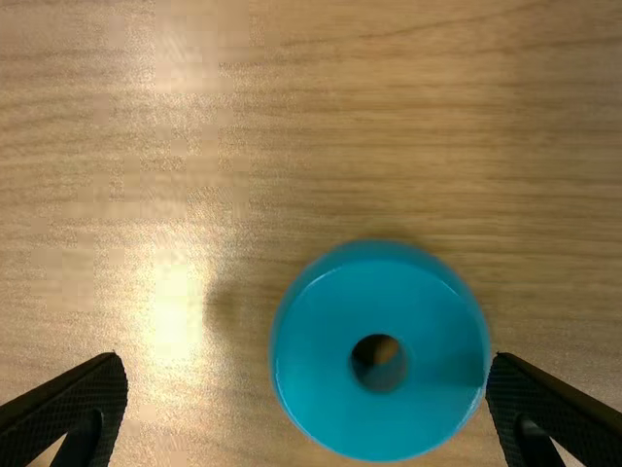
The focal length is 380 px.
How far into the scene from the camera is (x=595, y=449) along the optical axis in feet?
0.20

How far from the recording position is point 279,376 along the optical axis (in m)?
0.10

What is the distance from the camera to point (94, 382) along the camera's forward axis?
8.2 cm

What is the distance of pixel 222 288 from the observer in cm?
12.2

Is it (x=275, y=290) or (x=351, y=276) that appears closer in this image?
(x=351, y=276)

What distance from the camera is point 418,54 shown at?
0.360 feet

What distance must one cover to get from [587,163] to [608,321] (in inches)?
1.89

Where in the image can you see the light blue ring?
(321, 361)

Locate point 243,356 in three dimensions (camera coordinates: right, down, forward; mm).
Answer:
(-20, 40, 124)

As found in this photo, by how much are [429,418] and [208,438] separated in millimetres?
75

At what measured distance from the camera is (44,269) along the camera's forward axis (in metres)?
0.13

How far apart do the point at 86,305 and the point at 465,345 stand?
0.12m

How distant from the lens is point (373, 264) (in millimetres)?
98

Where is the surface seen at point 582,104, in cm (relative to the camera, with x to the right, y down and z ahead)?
(8.0, -3.8, 10.7)

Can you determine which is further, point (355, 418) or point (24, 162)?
point (24, 162)

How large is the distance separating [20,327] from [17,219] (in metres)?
0.04

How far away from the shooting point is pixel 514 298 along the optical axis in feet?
0.38
